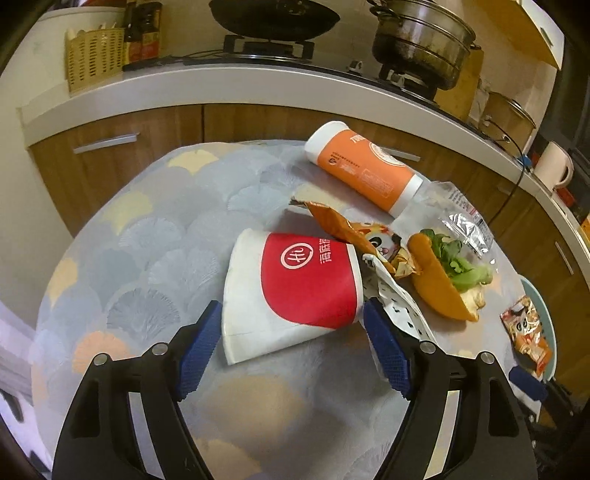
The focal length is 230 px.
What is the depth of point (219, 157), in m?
0.228
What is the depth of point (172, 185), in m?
0.192
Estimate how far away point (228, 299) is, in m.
0.122
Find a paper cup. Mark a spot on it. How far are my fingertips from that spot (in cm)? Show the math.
Where the fingertips would meet: pixel (294, 304), depth ≈ 13.1 cm
Paper cup: pixel (291, 289), depth ≈ 12.5 cm
Forward = object depth - fingertip depth = 12.5 - 13.1 = -0.6 cm
Right of the fingertips ≈ -0.1 cm
Down from the fingertips ≈ -1.0 cm
Straight-line distance = √(forward² + right² + down²) = √((-0.6)² + (-0.1)² + (-1.0)²) = 1.2 cm
